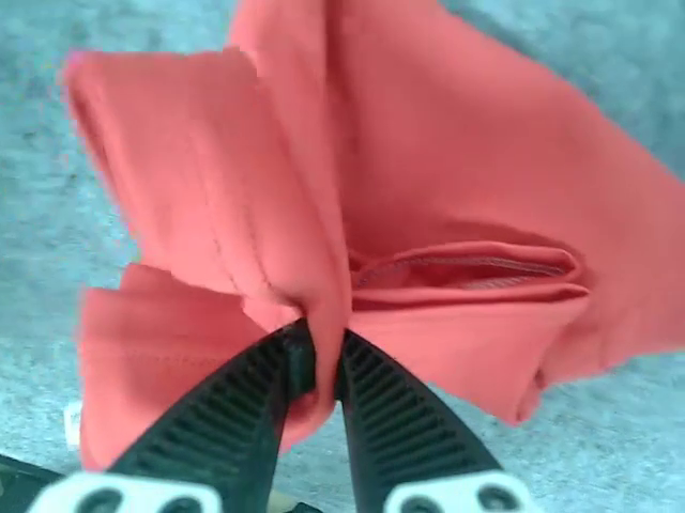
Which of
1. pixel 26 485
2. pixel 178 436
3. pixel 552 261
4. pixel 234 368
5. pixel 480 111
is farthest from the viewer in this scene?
pixel 26 485

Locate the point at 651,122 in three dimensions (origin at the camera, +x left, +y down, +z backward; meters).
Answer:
(-0.106, -0.048, -0.172)

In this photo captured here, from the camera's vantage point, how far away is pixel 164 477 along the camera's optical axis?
3.04 inches

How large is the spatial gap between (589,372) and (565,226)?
0.072 m

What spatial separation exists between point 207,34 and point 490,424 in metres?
0.215

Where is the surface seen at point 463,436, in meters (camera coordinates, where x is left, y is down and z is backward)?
(-0.020, 0.033, -0.088)

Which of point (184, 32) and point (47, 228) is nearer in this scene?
point (184, 32)

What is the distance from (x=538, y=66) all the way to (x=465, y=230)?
60 mm

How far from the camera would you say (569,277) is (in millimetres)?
183

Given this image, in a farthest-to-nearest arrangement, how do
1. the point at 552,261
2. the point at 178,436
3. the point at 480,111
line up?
the point at 552,261
the point at 480,111
the point at 178,436

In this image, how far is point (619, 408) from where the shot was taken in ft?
0.778

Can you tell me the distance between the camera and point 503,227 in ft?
0.590

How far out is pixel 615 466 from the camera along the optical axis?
0.842ft

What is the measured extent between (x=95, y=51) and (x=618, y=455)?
299mm

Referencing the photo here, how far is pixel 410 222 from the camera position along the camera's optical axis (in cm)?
18.1

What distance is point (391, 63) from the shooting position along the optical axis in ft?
0.509

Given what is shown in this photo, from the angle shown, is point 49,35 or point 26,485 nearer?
point 49,35

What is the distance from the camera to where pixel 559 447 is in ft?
0.823

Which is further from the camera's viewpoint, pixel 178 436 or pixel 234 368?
pixel 234 368

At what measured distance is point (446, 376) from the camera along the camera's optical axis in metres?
0.207

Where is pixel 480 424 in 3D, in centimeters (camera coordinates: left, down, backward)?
(-6.4, 8.5, -24.5)

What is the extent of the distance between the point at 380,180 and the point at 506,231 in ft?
0.168
